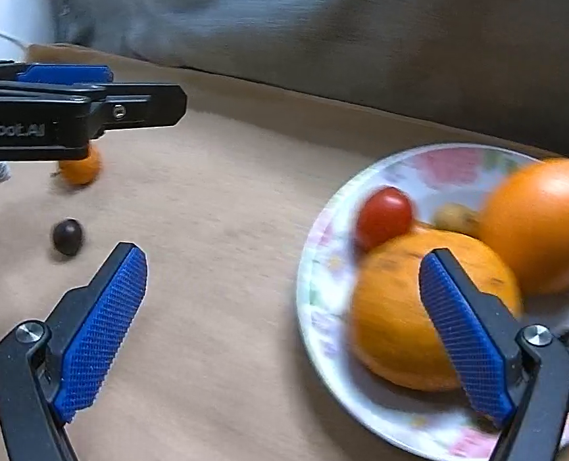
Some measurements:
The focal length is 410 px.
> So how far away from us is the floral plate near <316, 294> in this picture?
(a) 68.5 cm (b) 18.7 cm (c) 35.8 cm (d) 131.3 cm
(b) 18.7 cm
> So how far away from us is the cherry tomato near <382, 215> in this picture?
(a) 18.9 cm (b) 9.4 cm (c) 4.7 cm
(a) 18.9 cm
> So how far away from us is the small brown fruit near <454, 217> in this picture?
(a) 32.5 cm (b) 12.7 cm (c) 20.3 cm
(c) 20.3 cm
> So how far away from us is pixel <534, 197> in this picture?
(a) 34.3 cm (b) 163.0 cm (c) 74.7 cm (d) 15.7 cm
(d) 15.7 cm
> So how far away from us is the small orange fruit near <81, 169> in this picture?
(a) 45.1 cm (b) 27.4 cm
(b) 27.4 cm
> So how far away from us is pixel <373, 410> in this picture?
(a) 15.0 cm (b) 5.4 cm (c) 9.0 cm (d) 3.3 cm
(a) 15.0 cm
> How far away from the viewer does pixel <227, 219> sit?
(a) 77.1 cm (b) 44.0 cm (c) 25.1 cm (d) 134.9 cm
(c) 25.1 cm
